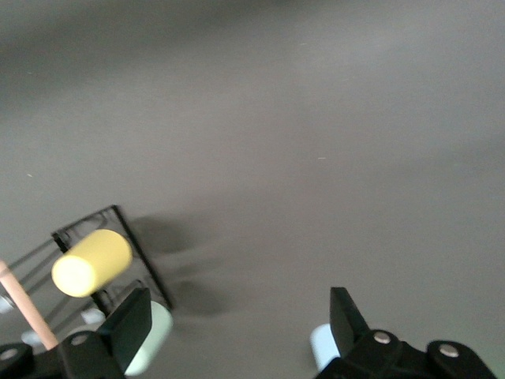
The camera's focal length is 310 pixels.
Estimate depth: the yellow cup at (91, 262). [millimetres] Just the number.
404
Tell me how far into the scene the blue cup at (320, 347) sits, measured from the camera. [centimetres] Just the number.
54.7
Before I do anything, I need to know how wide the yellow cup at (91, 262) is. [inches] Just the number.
2.7
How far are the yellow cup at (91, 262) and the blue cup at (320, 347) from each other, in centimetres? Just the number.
41.1
